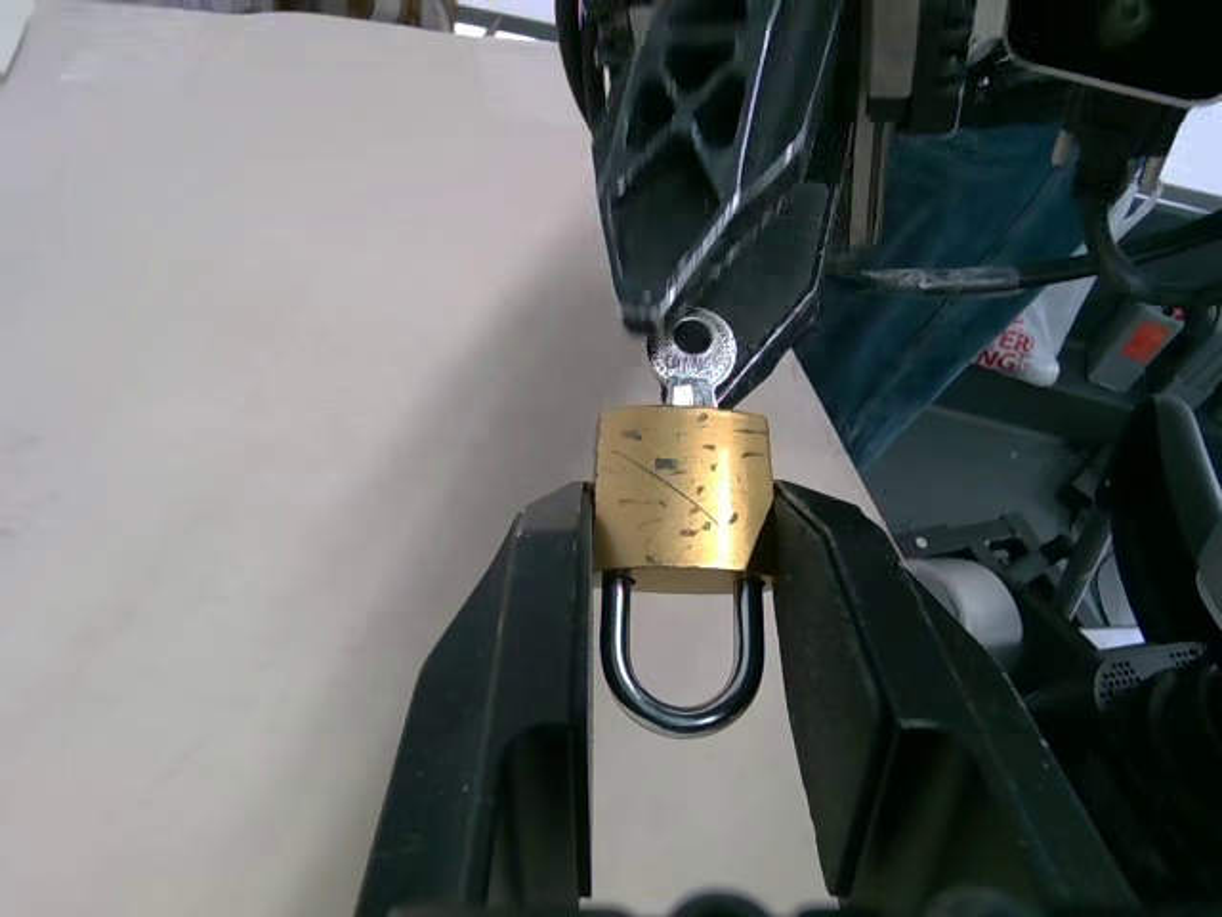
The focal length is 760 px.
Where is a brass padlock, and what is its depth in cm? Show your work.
Location: (680, 490)
Opposite edges: (594, 486), (771, 494)
Size in the image = √((771 − 594)² + (494 − 486)²) = 177 px
Physical size ≈ 2.3 cm
Distance = focal length × physical size ÷ size in the image = 760 × 2.3 ÷ 177 = 9.9 cm
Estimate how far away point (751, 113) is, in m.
0.084
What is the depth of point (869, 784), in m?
0.064
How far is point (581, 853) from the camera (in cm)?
6.7
